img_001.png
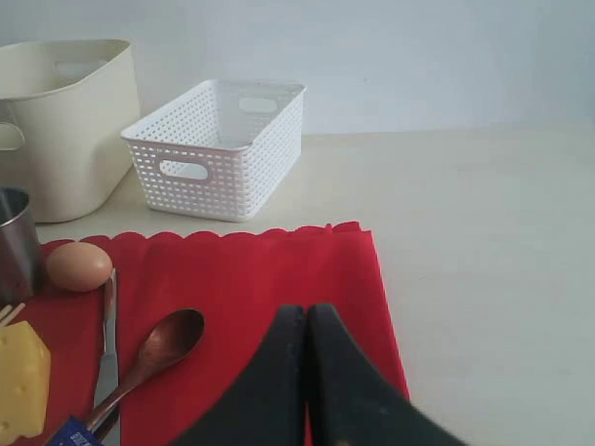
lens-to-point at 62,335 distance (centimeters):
38.3
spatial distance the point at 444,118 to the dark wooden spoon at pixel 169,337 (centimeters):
50.9
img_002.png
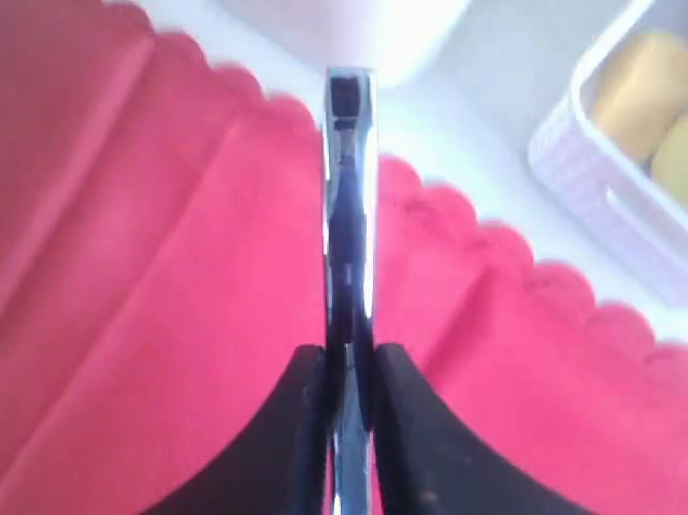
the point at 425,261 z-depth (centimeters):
29.3
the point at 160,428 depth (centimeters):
28.7
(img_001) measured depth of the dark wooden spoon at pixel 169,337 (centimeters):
36.5
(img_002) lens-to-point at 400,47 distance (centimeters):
24.4
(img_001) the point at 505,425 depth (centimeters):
31.0
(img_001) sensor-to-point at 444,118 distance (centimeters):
69.4
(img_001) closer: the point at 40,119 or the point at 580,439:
point at 580,439
